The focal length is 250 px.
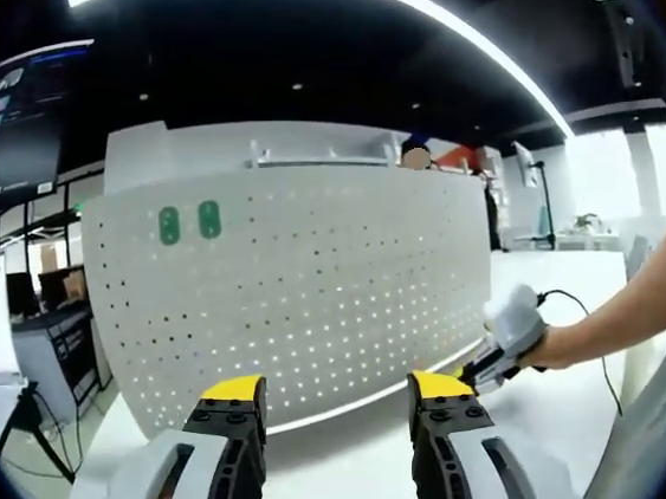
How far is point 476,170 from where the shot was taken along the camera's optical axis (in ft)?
12.904

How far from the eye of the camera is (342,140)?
3116 mm

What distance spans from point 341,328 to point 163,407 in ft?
0.945

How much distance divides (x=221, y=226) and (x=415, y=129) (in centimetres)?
395.0

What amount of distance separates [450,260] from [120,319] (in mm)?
527

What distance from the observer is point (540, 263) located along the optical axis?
43.13 inches

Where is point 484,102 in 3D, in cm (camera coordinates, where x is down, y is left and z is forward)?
(-219.5, -221.9, 273.7)

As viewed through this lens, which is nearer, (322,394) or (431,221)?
(322,394)

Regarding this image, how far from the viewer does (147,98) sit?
1.662 metres

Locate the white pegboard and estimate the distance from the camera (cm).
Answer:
(341,289), 34.0 cm

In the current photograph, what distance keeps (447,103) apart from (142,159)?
392.8 centimetres

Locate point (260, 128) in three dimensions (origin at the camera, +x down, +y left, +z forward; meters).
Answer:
(-1.468, 0.866, 2.700)

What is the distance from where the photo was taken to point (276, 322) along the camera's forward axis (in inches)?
12.00

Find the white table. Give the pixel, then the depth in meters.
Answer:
(341,472), 0.213 meters

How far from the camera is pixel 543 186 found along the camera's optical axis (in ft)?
11.473

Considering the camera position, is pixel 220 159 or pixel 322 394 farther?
pixel 220 159

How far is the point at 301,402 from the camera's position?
1.035ft

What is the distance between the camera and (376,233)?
1.184ft

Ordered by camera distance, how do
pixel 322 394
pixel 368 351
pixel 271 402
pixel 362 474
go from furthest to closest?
pixel 368 351
pixel 322 394
pixel 271 402
pixel 362 474
